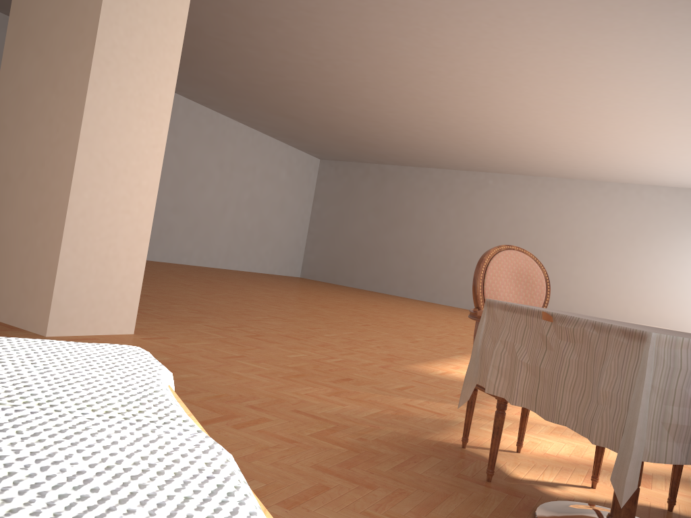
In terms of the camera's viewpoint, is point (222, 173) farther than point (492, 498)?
Yes

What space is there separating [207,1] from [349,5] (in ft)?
6.95

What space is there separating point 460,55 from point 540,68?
1181 millimetres

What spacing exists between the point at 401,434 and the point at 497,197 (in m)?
15.2

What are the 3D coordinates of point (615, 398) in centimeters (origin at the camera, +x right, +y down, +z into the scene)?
(67, 33, 148)

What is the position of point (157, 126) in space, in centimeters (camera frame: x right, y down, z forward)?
(-125, -93, 398)

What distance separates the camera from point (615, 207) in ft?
51.2

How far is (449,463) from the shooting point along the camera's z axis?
2381 millimetres

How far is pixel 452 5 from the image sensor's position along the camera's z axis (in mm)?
7200

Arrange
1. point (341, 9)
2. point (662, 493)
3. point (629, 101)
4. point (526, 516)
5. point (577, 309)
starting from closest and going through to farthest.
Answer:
point (526, 516), point (662, 493), point (341, 9), point (629, 101), point (577, 309)

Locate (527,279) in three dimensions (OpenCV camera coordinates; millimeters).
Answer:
(830, 61, 2731)

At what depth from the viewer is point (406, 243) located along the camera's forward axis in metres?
18.3

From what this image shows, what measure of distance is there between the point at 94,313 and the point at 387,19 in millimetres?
5888

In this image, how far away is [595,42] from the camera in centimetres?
756

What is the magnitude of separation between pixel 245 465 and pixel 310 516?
39 centimetres

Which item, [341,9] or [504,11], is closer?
[504,11]

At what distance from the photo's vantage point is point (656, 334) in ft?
4.63

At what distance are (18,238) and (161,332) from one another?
1147mm

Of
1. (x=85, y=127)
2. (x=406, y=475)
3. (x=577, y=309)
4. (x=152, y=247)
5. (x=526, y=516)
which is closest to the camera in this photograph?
(x=526, y=516)

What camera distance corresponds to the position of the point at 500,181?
56.1 feet

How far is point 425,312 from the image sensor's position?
12.3 metres

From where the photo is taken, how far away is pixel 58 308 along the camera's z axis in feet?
11.6

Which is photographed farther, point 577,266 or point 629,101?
point 577,266
